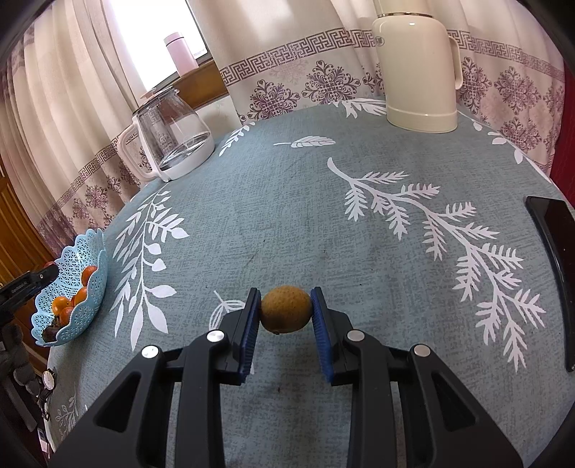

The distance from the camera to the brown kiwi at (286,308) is 10.2 centimeters.
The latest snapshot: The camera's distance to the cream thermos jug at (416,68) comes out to 19.1 centimeters.
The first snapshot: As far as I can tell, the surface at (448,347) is 8.7 centimeters from the camera.
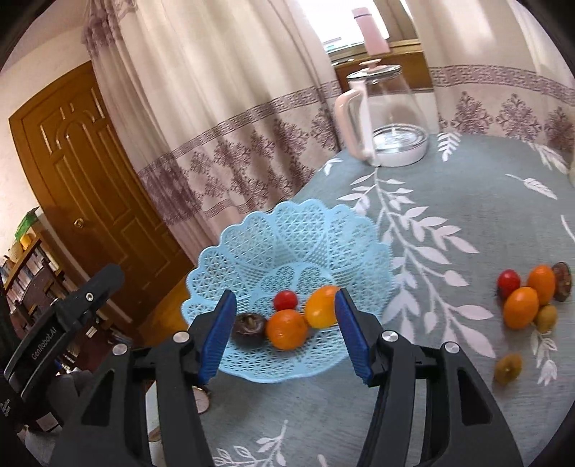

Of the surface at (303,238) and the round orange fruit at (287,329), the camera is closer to the round orange fruit at (287,329).
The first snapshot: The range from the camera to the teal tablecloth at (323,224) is 18.6 centimeters.
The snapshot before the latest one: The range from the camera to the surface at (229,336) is 7.7 centimeters.
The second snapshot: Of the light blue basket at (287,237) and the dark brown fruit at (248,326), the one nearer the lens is the dark brown fruit.
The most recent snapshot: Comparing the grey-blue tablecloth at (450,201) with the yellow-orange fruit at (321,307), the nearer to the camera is the yellow-orange fruit.
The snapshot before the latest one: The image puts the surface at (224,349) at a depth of 7.1 centimeters.
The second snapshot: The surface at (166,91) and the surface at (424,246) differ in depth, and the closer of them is the surface at (424,246).
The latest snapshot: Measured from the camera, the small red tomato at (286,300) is 21.5 centimeters away.
